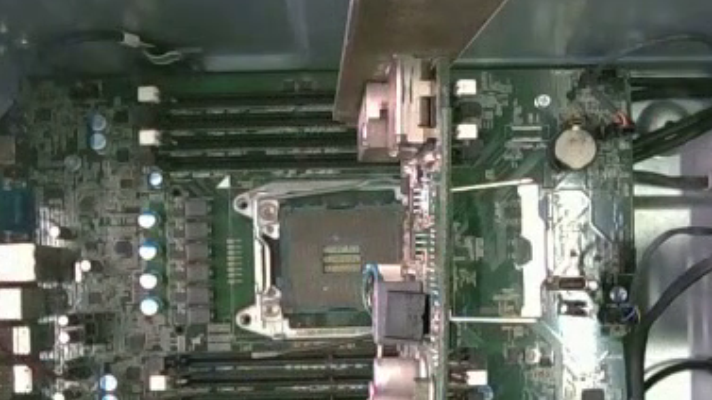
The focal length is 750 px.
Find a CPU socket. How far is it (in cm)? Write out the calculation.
Pixel: (320, 229)
Edge pixels: (318, 179), (321, 337)
Size in the image = sqrt((321 - 318)**2 + (337 - 179)**2) = 158 px
Physical size ~ 7.6 cm
Depth = focal length * physical size / size in the image = 750 * 7.6 / 158 = 36.1 cm
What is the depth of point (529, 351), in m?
0.359
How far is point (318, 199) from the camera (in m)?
0.357
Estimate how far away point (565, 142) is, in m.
0.355
